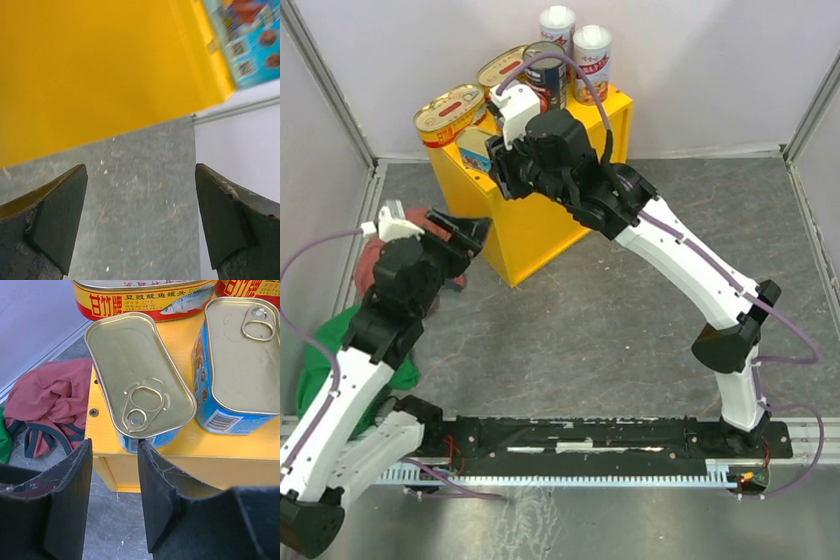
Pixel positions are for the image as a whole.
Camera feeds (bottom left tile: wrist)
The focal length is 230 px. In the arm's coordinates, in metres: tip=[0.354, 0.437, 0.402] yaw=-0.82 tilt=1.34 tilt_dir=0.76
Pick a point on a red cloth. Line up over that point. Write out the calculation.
Red cloth: at (50, 404)
Spot straight below the gripper: (123, 504)
Gap right in the image ~ -0.162 m
Gap up in the image ~ 0.206 m
Image right, in the arm's axes = (cos(yaw), sin(yaw)) = (cos(-0.82), sin(-0.82)) = (0.682, -0.731)
Image up, in the arm's axes = (-sin(yaw), cos(yaw)) = (0.731, 0.682)
Move = gap right * image right + gap up * image up = -0.162 * (0.682, -0.731) + 0.206 * (0.731, 0.682) = (0.040, 0.259) m
Goal = tip + move = (0.354, 0.437) + (0.040, 0.259) = (0.394, 0.696) m
Distance to move = sqrt(0.040**2 + 0.259**2) = 0.262 m
Lined up to begin with (within 0.02 m)? 0.262 >= 0.02, so no
